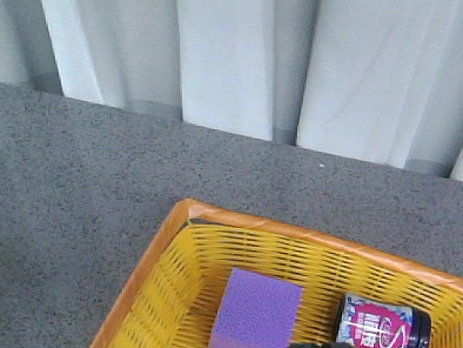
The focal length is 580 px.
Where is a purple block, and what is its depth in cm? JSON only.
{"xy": [256, 316], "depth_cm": 45.2}
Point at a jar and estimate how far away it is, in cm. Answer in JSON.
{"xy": [391, 332], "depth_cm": 48.6}
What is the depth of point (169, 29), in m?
0.580
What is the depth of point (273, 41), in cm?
55.4
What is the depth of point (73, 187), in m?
0.570
